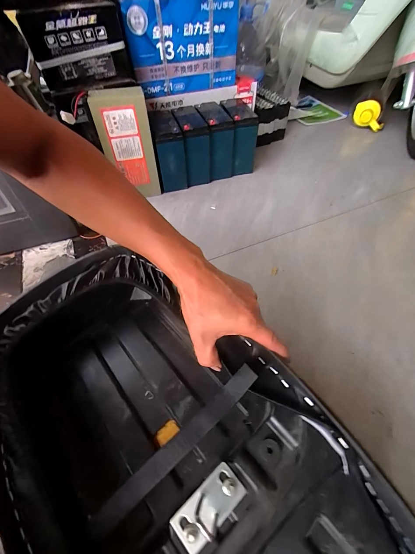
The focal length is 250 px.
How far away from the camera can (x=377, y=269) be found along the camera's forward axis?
0.581m

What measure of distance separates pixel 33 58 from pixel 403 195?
1060mm

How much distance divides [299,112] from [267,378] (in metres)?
1.249

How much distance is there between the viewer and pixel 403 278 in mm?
578

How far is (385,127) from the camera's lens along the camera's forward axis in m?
1.044

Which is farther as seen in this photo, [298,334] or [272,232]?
[272,232]

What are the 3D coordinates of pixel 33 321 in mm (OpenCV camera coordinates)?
(-230, 59, 338)

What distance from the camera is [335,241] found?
63.3 centimetres

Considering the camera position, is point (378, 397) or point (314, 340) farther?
point (314, 340)

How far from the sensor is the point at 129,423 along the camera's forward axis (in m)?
0.304

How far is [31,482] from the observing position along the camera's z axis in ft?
0.830

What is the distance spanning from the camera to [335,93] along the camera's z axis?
118.5 centimetres

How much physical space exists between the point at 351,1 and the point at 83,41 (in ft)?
3.314

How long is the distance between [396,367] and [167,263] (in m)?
0.441

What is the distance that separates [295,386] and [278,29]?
1.431 meters

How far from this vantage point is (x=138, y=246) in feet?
0.912

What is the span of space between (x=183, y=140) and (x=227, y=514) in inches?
29.94

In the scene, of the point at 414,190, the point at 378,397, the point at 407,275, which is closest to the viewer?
the point at 378,397

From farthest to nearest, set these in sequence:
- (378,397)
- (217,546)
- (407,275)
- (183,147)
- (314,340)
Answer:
(183,147) → (407,275) → (314,340) → (378,397) → (217,546)

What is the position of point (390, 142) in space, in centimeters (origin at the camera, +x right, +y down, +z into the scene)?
(71.3, -52.2, 99.2)

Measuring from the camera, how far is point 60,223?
639 millimetres

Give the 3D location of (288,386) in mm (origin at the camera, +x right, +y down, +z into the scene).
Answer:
(89, 121, 282)

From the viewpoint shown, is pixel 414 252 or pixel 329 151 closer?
pixel 414 252
